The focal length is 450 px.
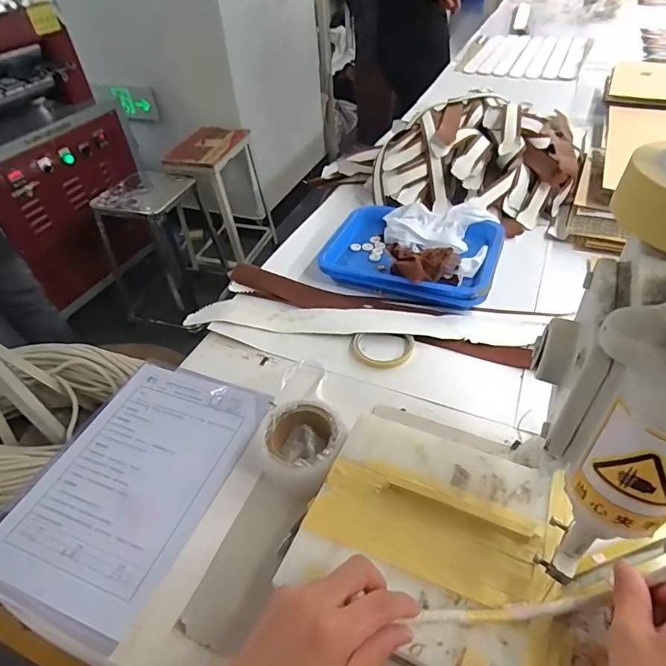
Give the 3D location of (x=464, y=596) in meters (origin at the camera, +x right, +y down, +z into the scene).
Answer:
(0.108, 0.217, 0.372)

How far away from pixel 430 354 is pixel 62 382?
2.266 ft

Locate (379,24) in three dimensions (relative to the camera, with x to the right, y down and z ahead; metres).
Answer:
(0.192, -1.271, 1.859)

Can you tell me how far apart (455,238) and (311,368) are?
36.1 cm

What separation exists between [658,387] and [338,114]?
98.66 inches

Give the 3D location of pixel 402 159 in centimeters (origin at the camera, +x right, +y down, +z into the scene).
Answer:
(14.1, -35.0, 91.3)

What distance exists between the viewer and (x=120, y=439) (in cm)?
57.1

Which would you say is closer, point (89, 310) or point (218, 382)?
point (218, 382)

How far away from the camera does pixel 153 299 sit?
5.655 ft

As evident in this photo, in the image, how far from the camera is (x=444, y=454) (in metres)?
0.467

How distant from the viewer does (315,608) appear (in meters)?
0.301

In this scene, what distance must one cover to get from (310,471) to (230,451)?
4.83 inches

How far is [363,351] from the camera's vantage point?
0.655 meters

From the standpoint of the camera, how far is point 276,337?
2.242 feet

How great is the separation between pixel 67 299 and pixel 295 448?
1.556 metres

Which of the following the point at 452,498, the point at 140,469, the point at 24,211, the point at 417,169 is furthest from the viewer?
the point at 24,211

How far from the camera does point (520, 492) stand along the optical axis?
43.1cm

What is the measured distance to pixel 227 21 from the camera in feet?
5.129

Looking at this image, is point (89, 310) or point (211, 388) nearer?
point (211, 388)

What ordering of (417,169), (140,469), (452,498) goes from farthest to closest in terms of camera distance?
(417,169)
(140,469)
(452,498)

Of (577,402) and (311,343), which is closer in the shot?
(577,402)

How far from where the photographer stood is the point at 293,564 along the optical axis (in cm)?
39.6

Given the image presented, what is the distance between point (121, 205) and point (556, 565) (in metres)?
1.735
